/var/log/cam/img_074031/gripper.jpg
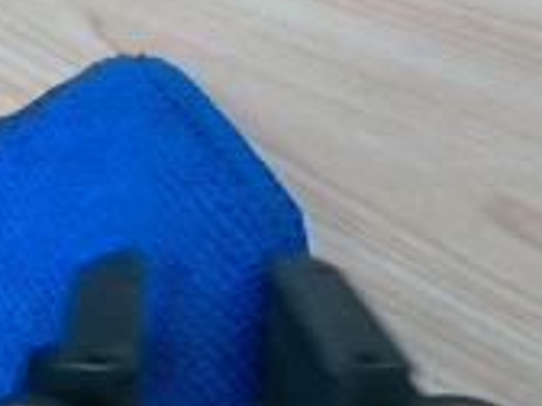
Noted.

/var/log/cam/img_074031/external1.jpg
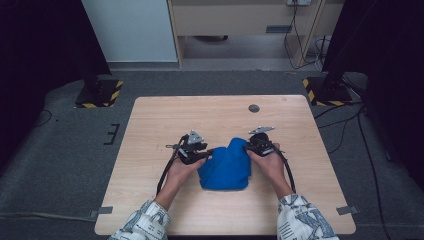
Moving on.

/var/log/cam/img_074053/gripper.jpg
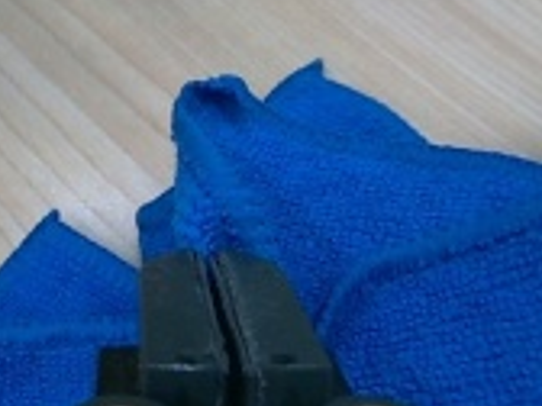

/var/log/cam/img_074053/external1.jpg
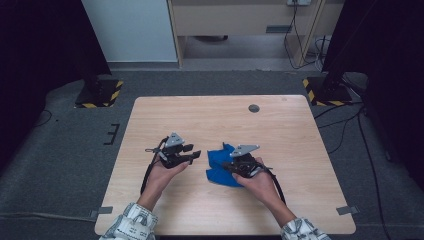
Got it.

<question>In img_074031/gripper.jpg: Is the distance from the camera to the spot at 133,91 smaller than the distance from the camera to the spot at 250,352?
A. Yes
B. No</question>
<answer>B</answer>
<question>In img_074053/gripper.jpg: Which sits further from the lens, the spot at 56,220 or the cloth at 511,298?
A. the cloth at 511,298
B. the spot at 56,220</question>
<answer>B</answer>
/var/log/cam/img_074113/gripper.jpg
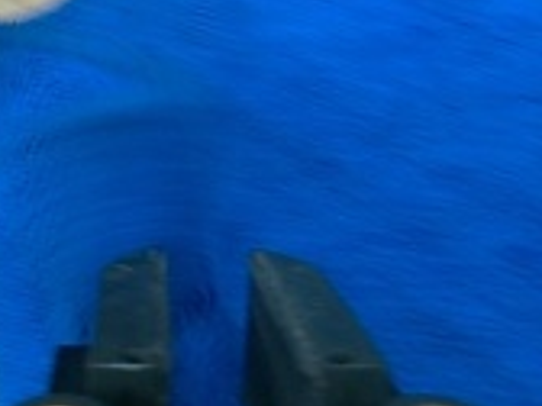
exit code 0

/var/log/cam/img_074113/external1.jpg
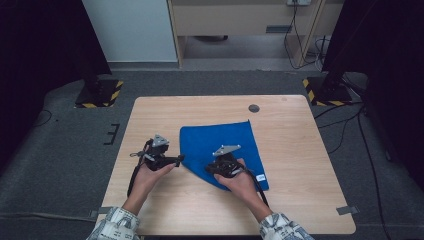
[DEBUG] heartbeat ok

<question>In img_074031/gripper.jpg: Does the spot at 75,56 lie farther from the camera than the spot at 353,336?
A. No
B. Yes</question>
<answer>B</answer>
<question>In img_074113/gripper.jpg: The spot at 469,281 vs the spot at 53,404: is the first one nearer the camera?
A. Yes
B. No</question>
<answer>B</answer>
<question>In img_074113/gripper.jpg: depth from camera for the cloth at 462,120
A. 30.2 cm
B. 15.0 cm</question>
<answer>B</answer>
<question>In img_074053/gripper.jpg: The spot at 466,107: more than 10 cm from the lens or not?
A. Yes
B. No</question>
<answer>A</answer>
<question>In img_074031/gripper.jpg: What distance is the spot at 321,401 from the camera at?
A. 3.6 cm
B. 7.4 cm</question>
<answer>B</answer>
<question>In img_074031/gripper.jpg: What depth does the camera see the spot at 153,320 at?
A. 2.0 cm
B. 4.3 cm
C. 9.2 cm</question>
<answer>C</answer>
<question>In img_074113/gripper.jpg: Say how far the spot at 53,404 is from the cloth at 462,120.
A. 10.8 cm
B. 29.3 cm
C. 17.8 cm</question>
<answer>A</answer>
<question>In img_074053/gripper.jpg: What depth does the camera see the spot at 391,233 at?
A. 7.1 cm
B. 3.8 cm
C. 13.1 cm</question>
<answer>C</answer>
